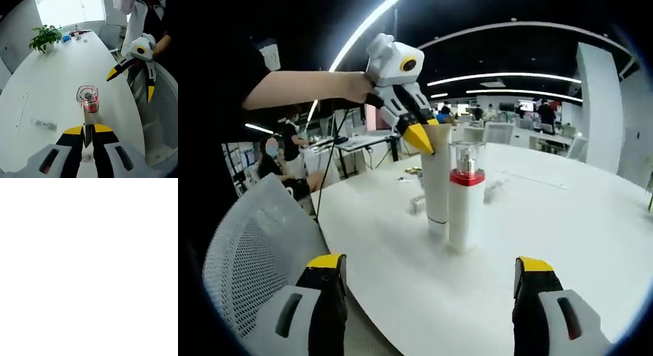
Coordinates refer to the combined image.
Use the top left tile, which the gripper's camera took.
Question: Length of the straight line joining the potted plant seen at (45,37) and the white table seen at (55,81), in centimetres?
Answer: I get 54.4 cm.

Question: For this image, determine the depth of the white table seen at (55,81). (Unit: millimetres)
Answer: It's roughly 418 mm from the lens.

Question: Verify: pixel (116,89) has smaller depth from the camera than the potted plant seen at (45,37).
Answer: Yes.

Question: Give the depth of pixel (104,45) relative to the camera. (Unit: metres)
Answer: 0.649 m from the camera.

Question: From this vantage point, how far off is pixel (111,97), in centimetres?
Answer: 31.7 cm.

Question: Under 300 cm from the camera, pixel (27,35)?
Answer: Yes.

